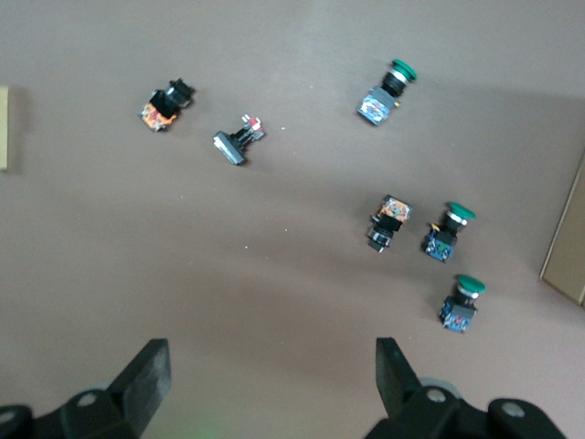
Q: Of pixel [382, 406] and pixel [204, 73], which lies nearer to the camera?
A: pixel [204, 73]
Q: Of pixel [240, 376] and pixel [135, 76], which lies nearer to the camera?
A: pixel [135, 76]
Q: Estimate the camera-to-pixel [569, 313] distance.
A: about 514 mm
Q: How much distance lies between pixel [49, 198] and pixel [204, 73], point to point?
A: about 316 mm
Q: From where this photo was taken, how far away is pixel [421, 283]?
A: about 524 mm
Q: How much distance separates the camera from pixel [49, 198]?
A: about 549 mm
